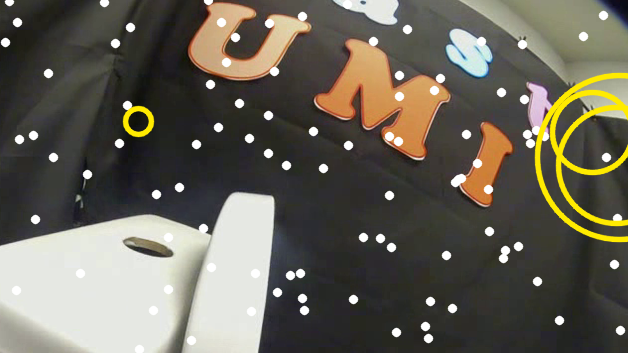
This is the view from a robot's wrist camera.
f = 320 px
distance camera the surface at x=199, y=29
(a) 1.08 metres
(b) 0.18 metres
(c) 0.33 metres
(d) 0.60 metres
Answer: a
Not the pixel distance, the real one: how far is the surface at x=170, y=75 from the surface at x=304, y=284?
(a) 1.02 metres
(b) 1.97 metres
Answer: a
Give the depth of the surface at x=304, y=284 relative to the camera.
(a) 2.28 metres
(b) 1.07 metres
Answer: b
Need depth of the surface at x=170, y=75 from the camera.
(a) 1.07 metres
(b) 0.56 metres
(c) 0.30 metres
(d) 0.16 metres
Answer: a
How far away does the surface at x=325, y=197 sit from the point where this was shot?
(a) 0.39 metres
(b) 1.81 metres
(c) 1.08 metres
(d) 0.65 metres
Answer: c
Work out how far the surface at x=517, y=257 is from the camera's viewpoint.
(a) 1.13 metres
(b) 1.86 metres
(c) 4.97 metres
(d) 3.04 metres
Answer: a
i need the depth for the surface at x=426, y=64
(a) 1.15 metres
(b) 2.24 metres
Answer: a
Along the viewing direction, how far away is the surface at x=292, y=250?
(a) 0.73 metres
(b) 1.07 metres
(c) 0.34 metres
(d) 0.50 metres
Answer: b
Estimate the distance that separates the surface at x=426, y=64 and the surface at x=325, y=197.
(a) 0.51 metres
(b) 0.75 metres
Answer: b
